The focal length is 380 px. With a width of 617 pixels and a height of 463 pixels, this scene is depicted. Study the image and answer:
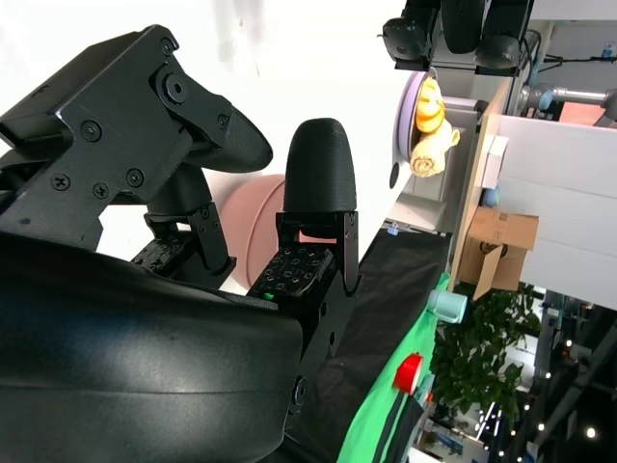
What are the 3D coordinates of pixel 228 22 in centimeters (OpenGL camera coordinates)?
(-6.8, 17.2, -30.7)

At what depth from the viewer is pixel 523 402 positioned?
14.304 ft

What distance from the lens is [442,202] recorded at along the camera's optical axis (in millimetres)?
1875

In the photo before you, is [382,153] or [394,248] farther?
[394,248]

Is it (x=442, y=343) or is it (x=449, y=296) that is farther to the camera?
(x=442, y=343)

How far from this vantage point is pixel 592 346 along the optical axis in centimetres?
406.7

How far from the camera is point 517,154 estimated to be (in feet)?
6.10

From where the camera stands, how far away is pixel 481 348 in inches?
130.36

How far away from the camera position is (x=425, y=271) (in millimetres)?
1026

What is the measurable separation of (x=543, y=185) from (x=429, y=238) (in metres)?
1.14

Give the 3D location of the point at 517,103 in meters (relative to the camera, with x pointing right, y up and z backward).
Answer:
(1.176, 0.746, -2.150)

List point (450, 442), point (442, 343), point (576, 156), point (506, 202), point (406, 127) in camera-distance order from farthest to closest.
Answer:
point (450, 442)
point (442, 343)
point (506, 202)
point (576, 156)
point (406, 127)

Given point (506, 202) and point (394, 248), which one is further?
point (506, 202)

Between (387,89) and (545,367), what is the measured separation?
15.677 feet

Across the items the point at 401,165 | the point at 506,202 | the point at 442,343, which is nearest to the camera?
the point at 401,165

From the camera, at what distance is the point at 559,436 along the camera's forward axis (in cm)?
433.3

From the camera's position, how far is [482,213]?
190.5 centimetres

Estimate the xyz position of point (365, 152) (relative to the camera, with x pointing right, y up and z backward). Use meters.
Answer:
(0.093, 0.139, -0.651)

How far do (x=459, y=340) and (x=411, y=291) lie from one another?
2611 millimetres

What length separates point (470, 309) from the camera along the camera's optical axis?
331.7cm

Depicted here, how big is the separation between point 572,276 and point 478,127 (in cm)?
100.3

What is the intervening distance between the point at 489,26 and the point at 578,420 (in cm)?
527.3

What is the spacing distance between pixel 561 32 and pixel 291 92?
3634 millimetres
